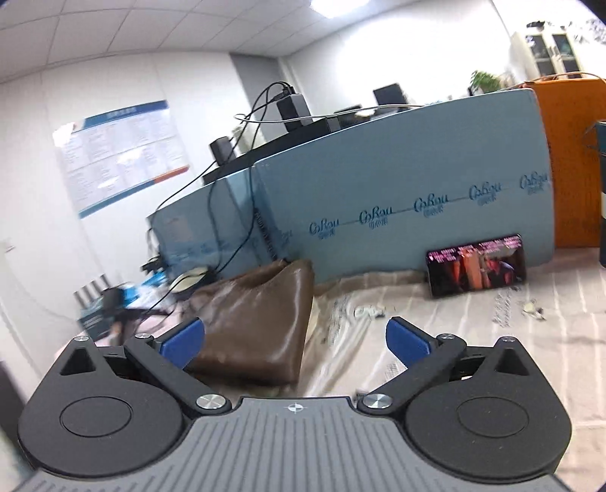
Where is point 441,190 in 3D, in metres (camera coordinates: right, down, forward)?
(0.215, -0.090, 0.363)

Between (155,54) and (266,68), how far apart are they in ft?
6.014

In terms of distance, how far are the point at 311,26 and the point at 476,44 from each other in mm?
2195

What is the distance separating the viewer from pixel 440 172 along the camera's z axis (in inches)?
13.87

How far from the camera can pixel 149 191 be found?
228.1 centimetres

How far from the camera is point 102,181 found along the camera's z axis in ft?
6.329

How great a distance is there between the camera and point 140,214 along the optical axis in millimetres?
2201

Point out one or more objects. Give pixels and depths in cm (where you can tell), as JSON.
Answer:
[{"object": "folded garment", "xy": [258, 326], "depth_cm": 37.8}, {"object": "striped beige cloth", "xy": [455, 314], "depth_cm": 33.7}, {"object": "blanket", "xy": [492, 341]}, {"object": "foam boards", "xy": [398, 182], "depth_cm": 38.7}]

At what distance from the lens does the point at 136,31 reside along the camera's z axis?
1.694m

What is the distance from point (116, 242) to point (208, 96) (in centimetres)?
194.1

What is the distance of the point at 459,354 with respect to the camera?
0.235 feet

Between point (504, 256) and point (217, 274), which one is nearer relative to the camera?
point (504, 256)

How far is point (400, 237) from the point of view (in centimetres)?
42.3

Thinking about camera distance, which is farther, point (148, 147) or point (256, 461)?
point (148, 147)

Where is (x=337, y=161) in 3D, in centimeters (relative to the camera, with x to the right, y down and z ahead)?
(6.9, -13.7, 41.1)

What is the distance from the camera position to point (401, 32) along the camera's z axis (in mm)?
2724

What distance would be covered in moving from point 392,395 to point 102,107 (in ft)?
9.280

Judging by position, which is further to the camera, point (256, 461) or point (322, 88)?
point (322, 88)
